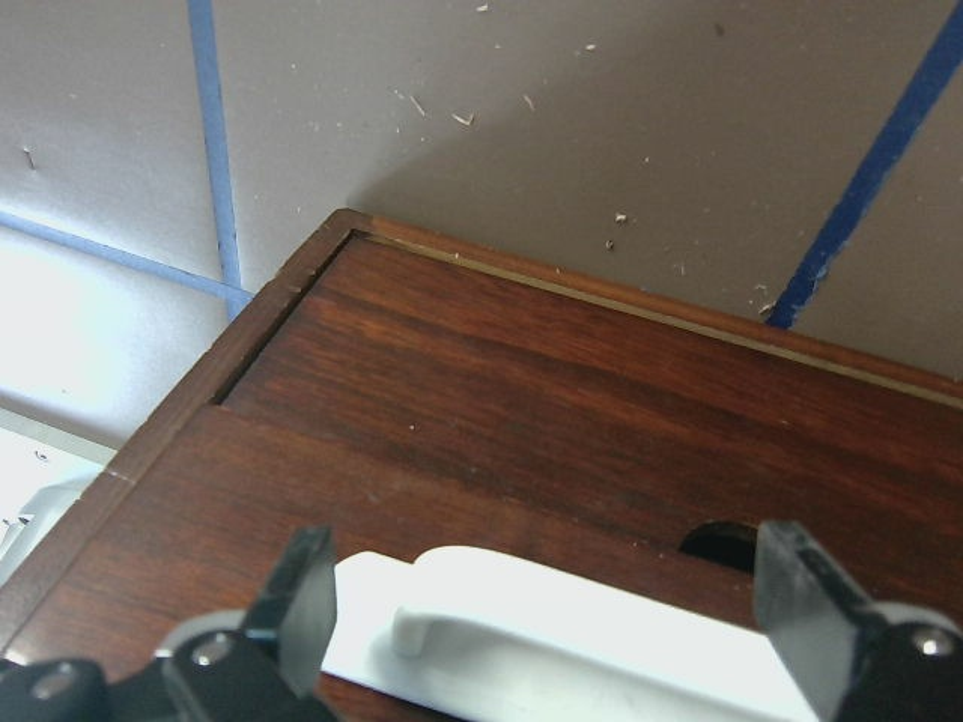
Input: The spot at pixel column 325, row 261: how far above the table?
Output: It's 3.9 cm up.
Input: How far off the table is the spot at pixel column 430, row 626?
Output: It's 16.3 cm up.
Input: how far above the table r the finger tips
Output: The drop is 14.1 cm.
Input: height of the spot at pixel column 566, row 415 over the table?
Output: It's 7.6 cm up.
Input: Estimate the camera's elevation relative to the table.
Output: It's 23.1 cm up.
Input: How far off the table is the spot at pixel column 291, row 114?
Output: It's 0.0 cm up.
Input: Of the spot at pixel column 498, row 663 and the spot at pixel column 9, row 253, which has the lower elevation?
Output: The spot at pixel column 9, row 253 is lower.
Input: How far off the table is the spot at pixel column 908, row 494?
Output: It's 6.2 cm up.
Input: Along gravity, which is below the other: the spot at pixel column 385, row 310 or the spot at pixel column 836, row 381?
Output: It's the spot at pixel column 836, row 381.
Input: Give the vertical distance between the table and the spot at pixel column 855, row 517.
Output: It's 7.8 cm up.
